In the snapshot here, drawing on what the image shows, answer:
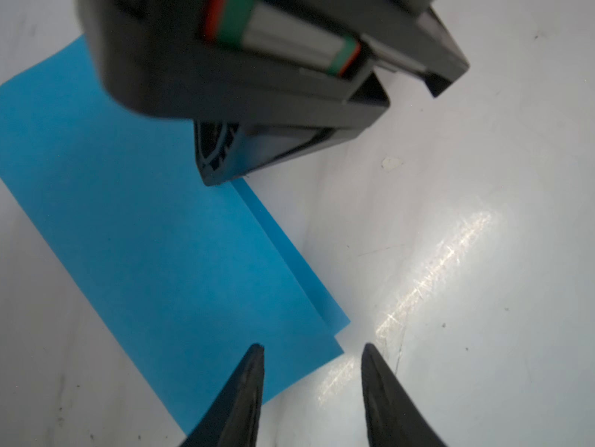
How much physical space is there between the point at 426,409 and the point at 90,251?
0.185 metres

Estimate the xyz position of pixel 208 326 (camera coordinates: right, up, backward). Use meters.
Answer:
(-0.044, -0.048, -0.130)

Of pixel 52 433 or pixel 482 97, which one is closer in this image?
pixel 482 97

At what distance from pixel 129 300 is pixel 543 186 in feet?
0.699

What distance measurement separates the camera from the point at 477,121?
4.60 inches

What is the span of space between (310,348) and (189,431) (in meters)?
0.072

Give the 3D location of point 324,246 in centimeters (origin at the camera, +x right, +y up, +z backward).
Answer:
(1.4, -1.1, -12.7)

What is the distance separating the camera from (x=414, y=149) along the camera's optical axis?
4.74 inches

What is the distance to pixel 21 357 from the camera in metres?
0.146

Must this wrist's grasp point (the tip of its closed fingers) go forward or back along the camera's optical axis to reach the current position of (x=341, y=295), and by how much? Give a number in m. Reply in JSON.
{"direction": "forward", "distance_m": 0.031}

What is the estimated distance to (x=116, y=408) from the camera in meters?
0.141

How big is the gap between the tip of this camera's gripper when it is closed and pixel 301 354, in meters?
0.032

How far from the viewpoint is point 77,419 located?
5.64 inches

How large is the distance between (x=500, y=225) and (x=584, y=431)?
4.04 inches

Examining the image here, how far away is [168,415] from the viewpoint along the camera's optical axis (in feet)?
0.452

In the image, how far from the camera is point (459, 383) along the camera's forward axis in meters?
0.121

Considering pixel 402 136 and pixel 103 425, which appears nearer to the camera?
pixel 402 136

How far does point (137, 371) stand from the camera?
13.9 centimetres

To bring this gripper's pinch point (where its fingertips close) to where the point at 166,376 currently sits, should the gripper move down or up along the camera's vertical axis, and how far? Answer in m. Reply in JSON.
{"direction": "down", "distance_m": 0.023}

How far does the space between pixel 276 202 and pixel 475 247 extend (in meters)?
0.101

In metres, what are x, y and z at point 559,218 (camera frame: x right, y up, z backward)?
(0.129, 0.002, -0.114)

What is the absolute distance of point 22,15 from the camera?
0.463ft

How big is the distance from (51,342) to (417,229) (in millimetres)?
201

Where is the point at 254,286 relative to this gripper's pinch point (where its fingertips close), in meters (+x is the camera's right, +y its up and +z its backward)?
(-0.027, 0.019, -0.033)
